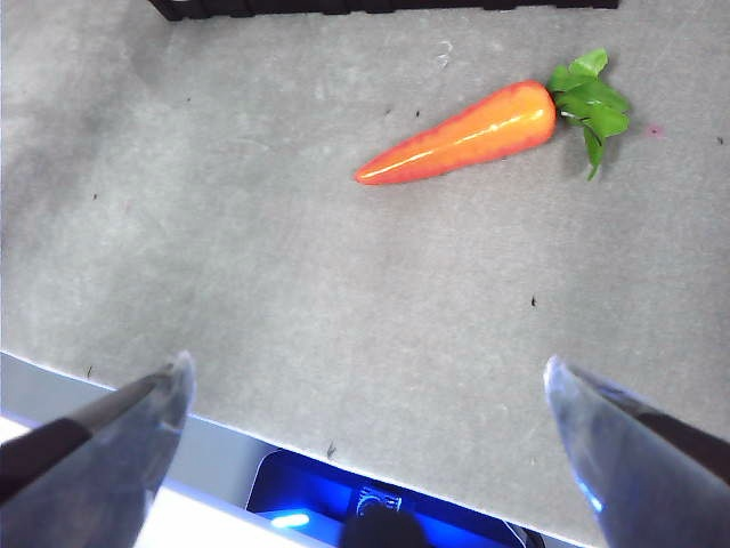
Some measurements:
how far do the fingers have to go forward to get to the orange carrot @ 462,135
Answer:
23.1 cm
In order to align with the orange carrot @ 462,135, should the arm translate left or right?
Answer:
right
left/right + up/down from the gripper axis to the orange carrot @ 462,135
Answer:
right 5.9 cm and up 3.4 cm
